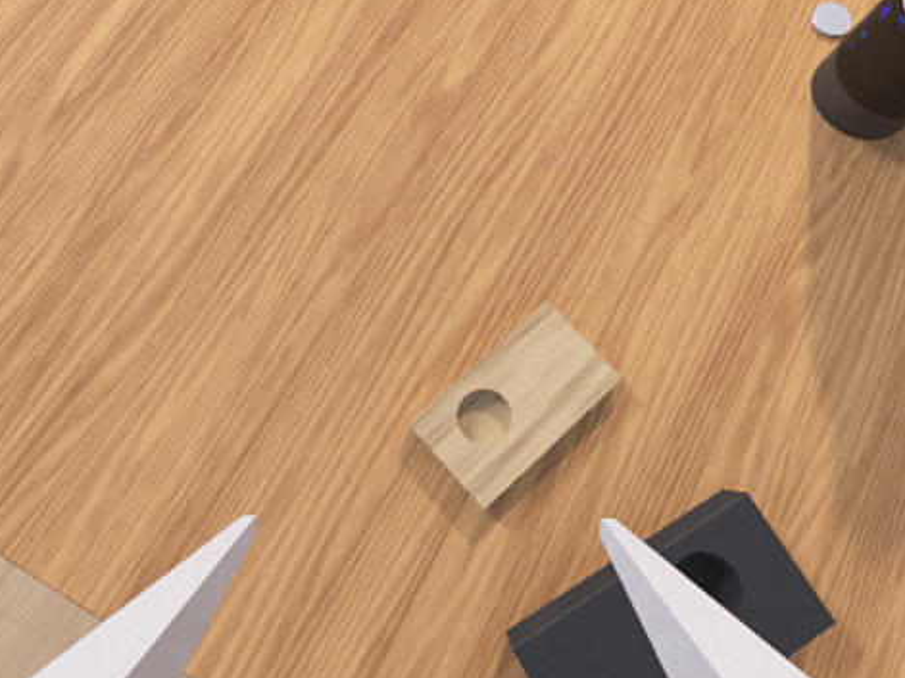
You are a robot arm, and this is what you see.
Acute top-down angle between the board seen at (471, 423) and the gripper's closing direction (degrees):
43
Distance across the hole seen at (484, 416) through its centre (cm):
2.2
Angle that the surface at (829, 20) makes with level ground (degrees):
1
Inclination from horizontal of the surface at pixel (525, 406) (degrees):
0
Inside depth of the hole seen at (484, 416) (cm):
0.5
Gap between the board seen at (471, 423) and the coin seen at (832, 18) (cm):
19.9
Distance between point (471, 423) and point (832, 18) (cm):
26.6
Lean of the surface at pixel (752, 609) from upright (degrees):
89
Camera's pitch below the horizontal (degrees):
76
